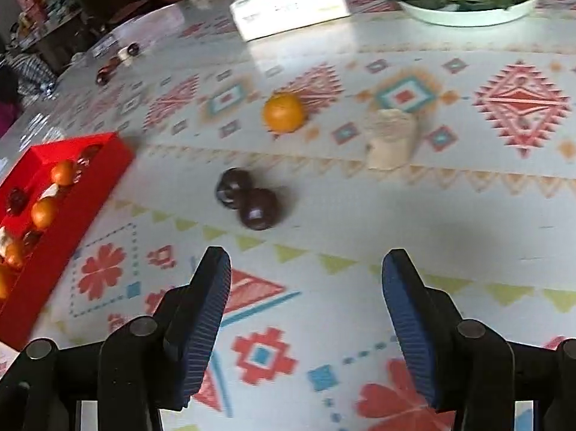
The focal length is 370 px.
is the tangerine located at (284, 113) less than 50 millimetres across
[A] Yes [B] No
A

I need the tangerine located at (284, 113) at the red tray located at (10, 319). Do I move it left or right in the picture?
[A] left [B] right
A

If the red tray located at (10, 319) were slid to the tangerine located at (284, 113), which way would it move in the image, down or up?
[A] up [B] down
A

